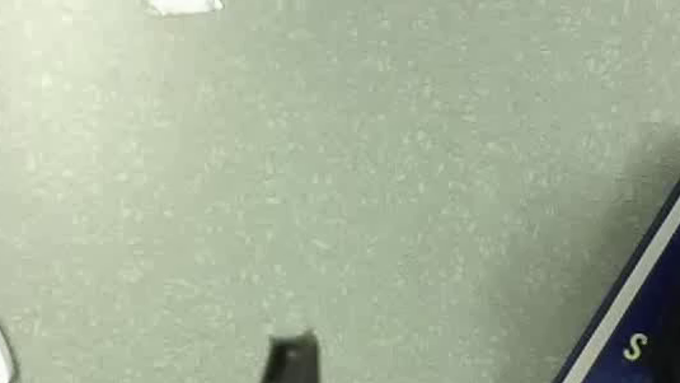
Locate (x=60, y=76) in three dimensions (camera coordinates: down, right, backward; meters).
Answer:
(-0.058, -0.144, -0.493)

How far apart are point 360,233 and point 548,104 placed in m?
0.124

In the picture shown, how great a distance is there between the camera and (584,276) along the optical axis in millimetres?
527

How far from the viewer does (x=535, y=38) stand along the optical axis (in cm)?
50.0

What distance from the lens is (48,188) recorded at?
0.505 metres

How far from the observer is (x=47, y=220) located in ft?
1.667

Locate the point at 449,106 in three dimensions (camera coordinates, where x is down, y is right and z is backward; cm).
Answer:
(-4.6, 5.9, -50.5)

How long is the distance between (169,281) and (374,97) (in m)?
0.151

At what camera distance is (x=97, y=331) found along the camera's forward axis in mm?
522

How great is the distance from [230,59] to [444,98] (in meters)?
0.115

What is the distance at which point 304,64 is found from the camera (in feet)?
1.631

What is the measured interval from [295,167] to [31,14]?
15.3 cm

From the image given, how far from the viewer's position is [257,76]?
498 mm

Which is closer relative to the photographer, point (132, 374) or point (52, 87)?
point (52, 87)

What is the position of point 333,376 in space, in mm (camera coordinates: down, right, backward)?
(107, -3, -533)

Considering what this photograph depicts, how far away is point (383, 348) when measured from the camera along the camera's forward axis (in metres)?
0.531

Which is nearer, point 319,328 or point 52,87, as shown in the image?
point 52,87

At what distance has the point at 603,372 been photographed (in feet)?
1.652

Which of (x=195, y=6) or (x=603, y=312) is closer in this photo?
(x=195, y=6)

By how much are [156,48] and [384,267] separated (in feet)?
0.553

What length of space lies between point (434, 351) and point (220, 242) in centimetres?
13.7
